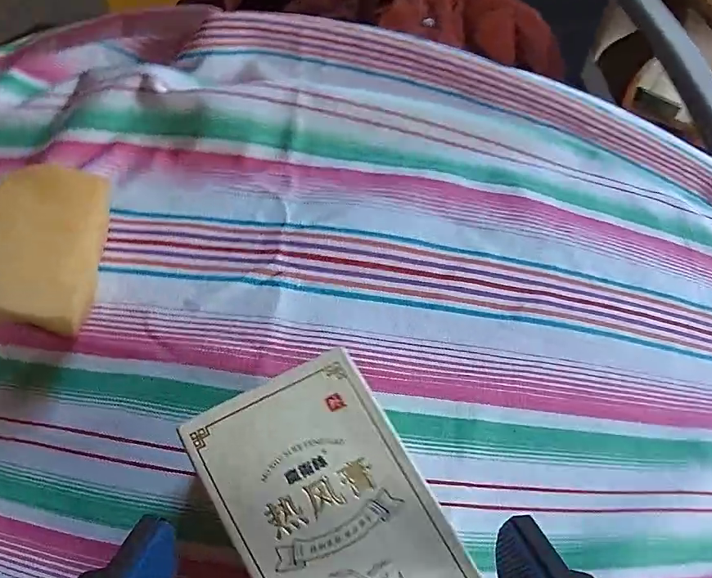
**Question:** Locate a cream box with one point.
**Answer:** 346,537

